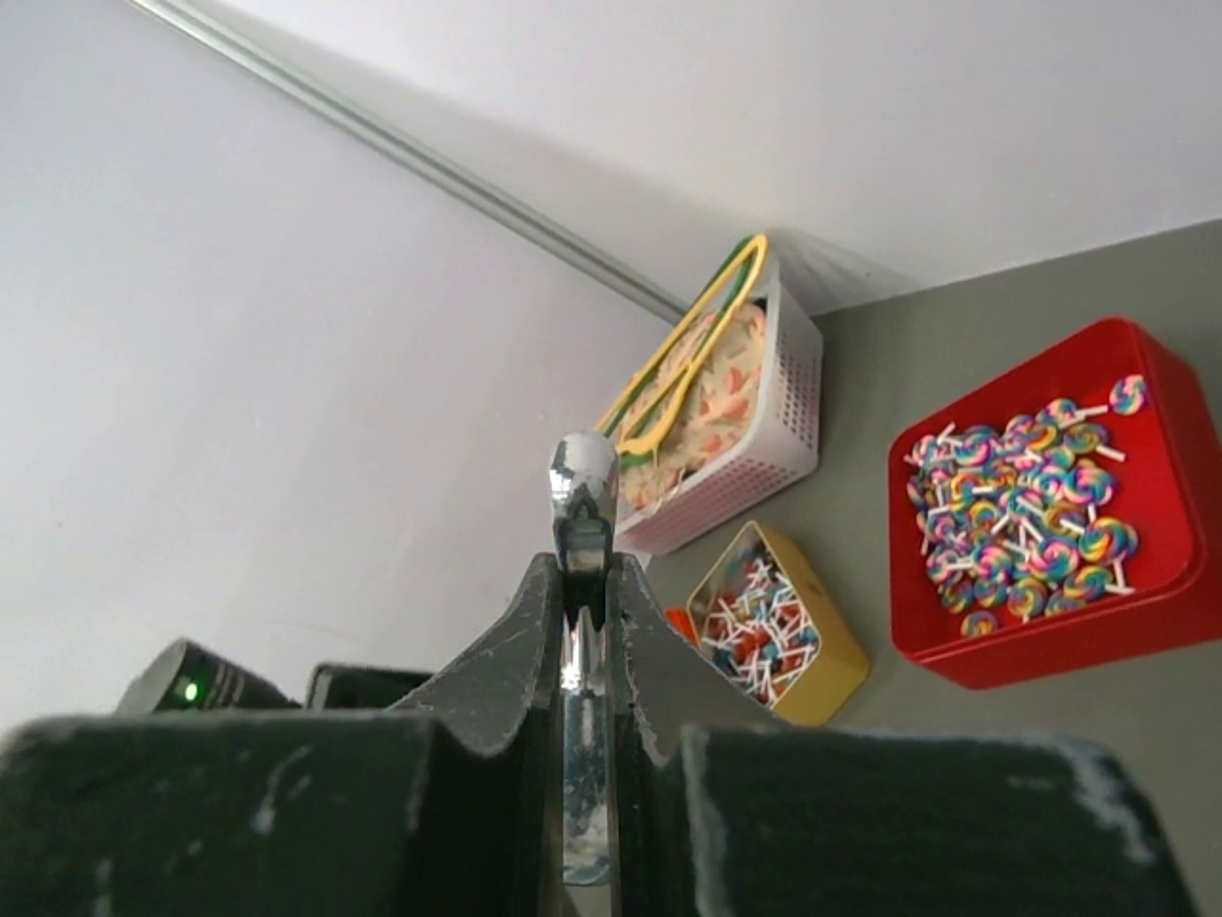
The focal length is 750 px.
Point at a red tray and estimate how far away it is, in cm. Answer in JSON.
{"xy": [1100, 635], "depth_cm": 39.2}
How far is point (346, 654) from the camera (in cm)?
94.2
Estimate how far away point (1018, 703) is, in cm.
45.0
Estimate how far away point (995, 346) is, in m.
0.602
